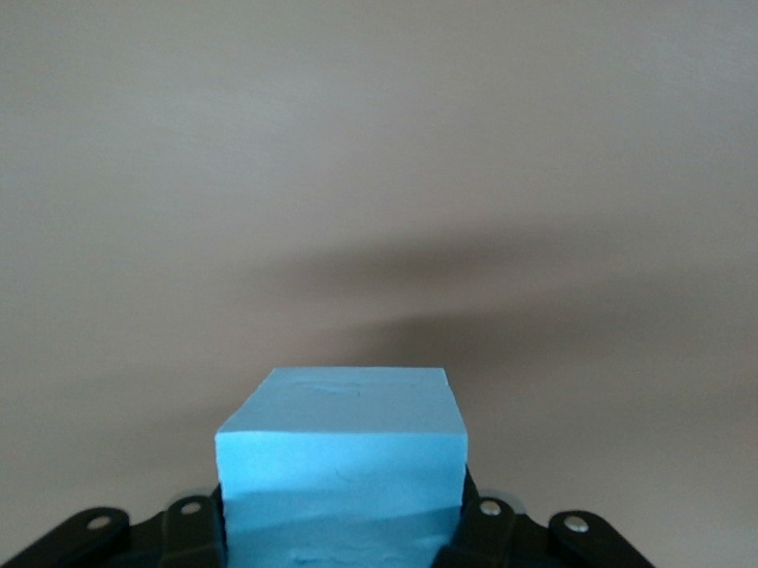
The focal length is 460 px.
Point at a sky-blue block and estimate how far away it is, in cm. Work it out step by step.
Pixel: (340, 460)
Opposite edges: (218, 468), (464, 468)
Span in the image = 464 - 218 = 246 px
Physical span: about 6.0 cm
Distance = focal length * physical span / span in the image = 460 * 6.0 / 246 = 11.2 cm
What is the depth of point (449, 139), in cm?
29.3
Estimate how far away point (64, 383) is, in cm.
31.3
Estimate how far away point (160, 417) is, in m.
0.325
